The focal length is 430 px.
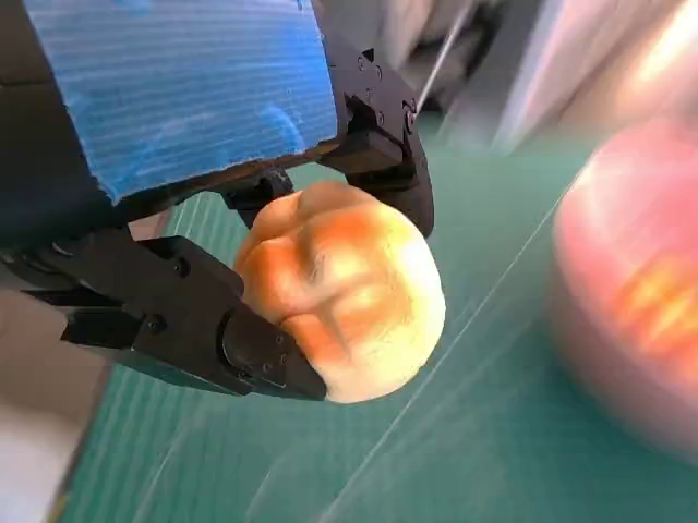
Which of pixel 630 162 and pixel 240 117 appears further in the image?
pixel 630 162

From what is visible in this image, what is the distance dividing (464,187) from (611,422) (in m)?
0.22

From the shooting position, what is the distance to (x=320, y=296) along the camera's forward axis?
0.11 meters

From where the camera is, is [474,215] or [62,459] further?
[474,215]

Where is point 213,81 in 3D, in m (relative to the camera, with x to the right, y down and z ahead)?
(-0.019, -0.026, 0.060)

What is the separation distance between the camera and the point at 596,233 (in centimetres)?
26.9

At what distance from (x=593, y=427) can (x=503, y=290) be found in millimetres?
105

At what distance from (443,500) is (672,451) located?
0.13m

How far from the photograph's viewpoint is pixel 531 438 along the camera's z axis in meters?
0.24

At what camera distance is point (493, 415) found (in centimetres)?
25.2

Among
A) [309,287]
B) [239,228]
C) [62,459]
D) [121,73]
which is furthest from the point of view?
[239,228]

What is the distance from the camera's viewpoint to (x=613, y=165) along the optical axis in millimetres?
269

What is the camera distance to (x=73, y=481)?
21.4 centimetres

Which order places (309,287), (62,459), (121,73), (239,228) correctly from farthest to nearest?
1. (239,228)
2. (62,459)
3. (309,287)
4. (121,73)

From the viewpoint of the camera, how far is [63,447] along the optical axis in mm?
224

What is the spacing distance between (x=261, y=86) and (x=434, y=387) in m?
0.23

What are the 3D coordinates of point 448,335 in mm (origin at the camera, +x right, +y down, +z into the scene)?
(68, 47, 286)

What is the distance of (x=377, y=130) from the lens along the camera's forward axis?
0.11 metres

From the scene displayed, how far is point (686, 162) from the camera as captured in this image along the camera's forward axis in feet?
0.91

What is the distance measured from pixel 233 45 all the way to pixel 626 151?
28.8 cm

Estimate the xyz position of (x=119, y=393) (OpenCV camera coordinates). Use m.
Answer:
(-0.132, 0.075, 0.245)

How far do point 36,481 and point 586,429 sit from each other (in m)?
0.30

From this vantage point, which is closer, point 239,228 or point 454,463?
point 454,463
